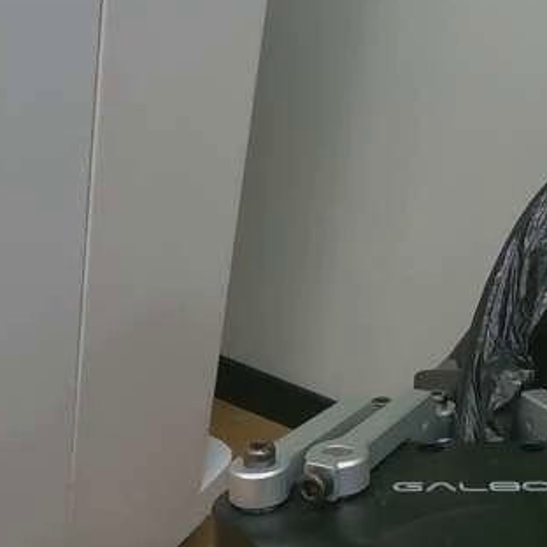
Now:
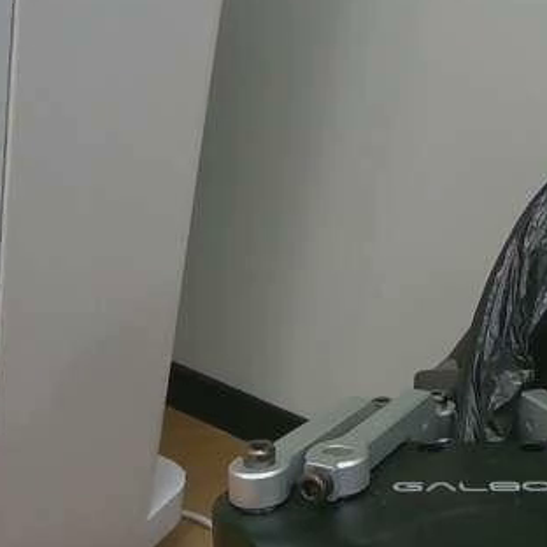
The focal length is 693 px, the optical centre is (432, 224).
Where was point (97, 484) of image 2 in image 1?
[155, 461]
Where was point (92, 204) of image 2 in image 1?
[150, 204]
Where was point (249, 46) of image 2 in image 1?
[278, 49]
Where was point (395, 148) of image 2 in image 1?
[419, 143]
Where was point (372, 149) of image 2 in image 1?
[397, 145]
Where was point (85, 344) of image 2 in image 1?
[145, 332]
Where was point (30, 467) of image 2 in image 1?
[100, 444]
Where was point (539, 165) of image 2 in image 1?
out of view
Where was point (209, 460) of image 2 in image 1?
[248, 442]
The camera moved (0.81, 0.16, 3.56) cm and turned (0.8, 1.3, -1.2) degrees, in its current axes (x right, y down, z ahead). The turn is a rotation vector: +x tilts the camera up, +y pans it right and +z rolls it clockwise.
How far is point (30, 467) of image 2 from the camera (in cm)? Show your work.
In image 1: (100, 444)
Lens distortion: small
Corrected for the turn = (100, 444) rotated by (-0.8, -1.3, 1.2) degrees = (74, 450)
Disparity in x = 74 − 30 = 44 px
Pixels from centre = 74 − 432 = -358 px
Depth = (focal length × move right − pixels from centre × move ahead) / disparity = (693 × 0.81 − (-358) × 3.56) / 44 = (561.33 − (-1274.48)) / 44 = 1835.81 / 44 = 41.7 cm
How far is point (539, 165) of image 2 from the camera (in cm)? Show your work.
In image 1: out of view, so can't triangulate
Estimated depth ≈ 66.1 cm
